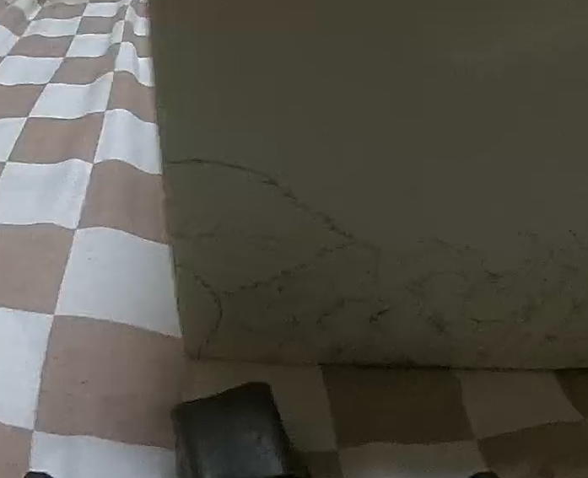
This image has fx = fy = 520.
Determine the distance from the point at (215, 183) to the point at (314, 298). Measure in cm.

3.9 cm.

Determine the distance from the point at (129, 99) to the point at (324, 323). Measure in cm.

16.0 cm.

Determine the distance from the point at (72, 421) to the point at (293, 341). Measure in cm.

6.1 cm.

